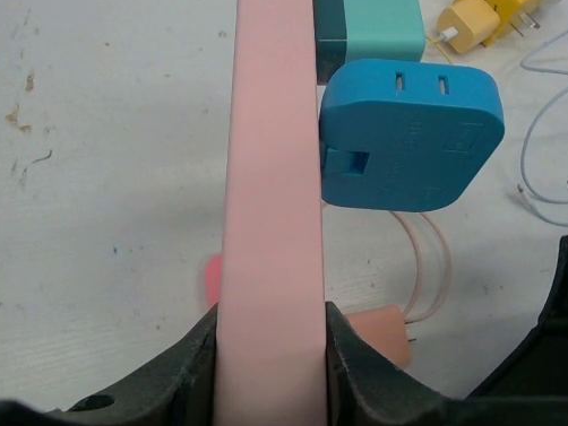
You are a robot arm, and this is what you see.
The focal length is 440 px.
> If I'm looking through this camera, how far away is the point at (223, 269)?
approximately 114 millimeters
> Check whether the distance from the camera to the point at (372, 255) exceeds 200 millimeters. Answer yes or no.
yes
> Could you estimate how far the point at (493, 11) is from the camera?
approximately 422 millimeters
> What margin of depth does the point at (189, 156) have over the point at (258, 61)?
approximately 208 millimeters
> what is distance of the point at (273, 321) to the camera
approximately 106 millimeters
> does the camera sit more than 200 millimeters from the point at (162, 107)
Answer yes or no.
yes
